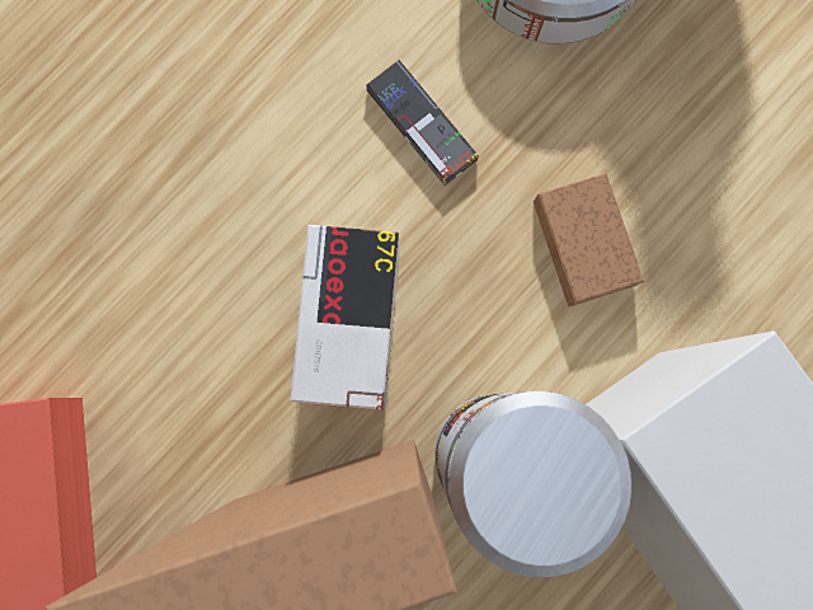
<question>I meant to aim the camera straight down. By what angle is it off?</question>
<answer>6°</answer>
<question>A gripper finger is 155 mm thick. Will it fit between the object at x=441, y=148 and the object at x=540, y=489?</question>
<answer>no</answer>
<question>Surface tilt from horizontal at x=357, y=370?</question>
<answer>0°</answer>
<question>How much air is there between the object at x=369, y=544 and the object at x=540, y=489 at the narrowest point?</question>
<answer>5 mm</answer>
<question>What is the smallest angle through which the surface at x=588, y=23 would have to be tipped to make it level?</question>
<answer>90°</answer>
